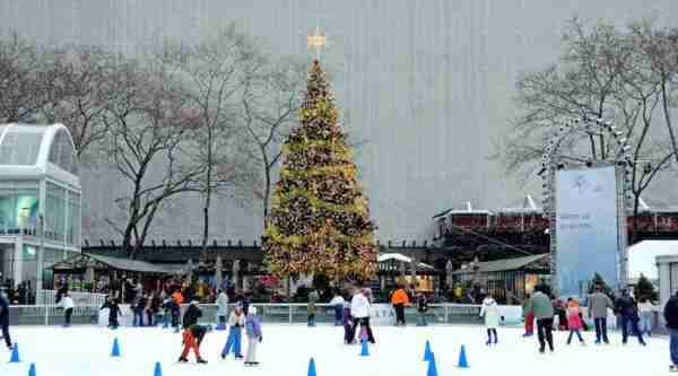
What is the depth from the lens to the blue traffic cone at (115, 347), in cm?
1912.5
